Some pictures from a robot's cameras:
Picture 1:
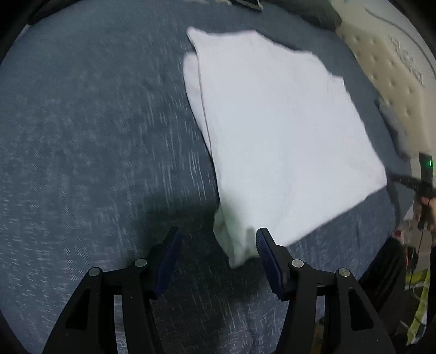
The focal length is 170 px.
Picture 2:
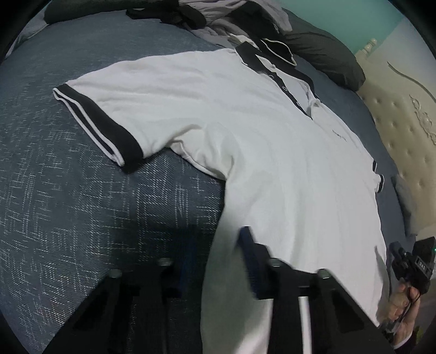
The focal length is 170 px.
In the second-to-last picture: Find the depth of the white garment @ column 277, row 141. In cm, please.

The depth is 20.4 cm.

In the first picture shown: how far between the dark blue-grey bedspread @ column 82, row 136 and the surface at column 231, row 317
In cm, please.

Roughly 26.6 cm.

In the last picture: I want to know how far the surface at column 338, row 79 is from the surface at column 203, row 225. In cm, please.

I'd say 108.5 cm.

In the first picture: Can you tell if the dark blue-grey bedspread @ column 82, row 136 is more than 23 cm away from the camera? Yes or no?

No

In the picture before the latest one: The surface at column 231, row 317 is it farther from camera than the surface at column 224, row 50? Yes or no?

No

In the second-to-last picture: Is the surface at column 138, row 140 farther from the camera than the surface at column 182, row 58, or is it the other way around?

Farther: the surface at column 182, row 58

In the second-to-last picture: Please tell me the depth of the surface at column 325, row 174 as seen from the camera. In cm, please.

Roughly 22.3 cm from the viewpoint.

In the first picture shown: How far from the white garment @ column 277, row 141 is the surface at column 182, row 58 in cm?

Roughly 18.8 cm.

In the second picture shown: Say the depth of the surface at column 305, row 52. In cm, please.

The camera is 54.0 cm from the surface at column 305, row 52.

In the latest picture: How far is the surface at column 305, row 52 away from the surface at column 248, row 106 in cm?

My estimate is 75.3 cm.

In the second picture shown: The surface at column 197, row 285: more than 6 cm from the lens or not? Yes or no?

Yes

